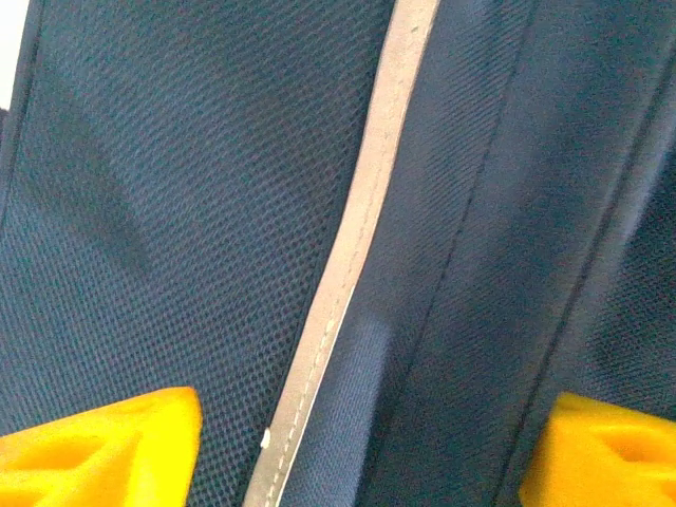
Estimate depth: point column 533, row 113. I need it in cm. 9.0 cm
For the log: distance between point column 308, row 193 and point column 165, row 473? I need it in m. 0.068 m
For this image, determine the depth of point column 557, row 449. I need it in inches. 2.8 in
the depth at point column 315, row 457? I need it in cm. 10.2 cm
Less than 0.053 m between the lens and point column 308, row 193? Nope
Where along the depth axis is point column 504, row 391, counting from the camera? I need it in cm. 8.0 cm
